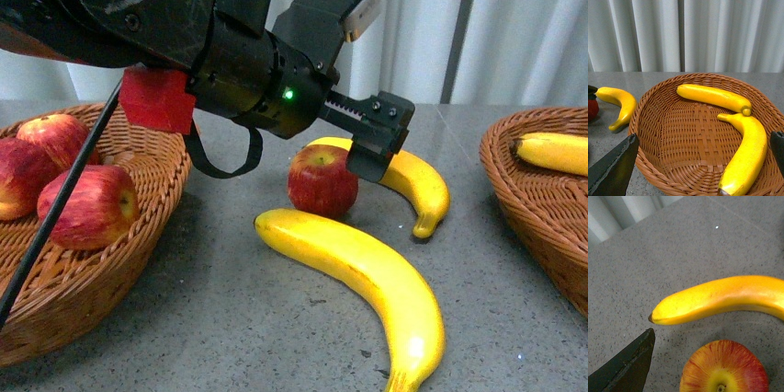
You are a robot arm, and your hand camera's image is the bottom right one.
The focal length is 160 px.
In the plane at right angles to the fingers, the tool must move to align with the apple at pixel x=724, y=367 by zero inches right and one inch down.
